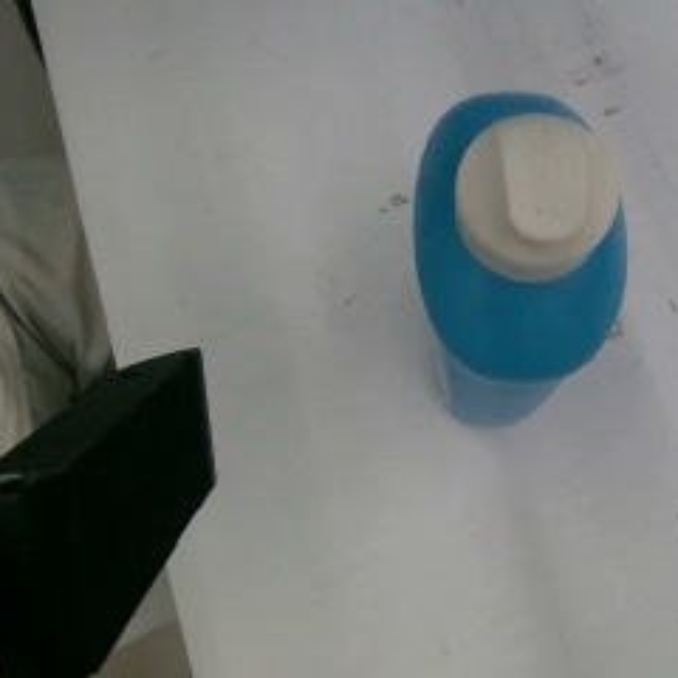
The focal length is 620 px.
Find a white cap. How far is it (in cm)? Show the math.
Position in the image: (538, 179)
Opposite edges: (474, 254), (592, 136)
Size in the image = sqrt((592 - 474)^2 + (254 - 136)^2) = 167 px
Actual size ≈ 3.2 cm
Distance from the camera = focal length * actual size / size in the image = 620 * 3.2 / 167 = 11.9 cm
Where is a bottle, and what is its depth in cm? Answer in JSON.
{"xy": [521, 224], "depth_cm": 11.1}
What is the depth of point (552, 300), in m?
0.137
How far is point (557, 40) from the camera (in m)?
0.339
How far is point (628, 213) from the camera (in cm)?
31.8
